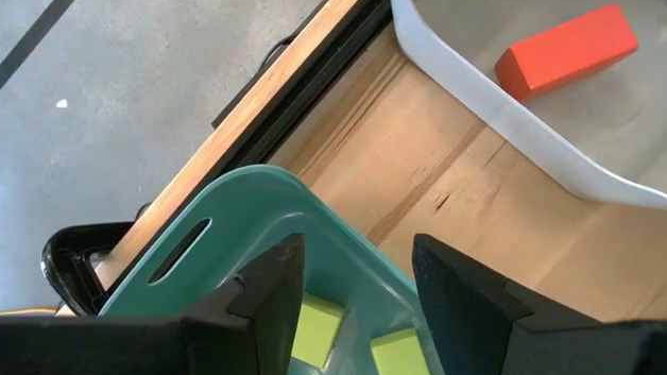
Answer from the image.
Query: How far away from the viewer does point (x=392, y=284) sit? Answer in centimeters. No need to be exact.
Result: Around 22 cm.
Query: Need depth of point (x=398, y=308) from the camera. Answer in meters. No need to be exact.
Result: Around 0.22 m.
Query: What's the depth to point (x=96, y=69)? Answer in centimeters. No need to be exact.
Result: Around 125 cm.
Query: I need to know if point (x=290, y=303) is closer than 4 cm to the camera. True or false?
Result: False.
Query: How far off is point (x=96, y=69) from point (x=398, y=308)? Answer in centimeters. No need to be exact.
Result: Around 146 cm.
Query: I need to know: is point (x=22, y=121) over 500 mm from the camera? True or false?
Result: True.
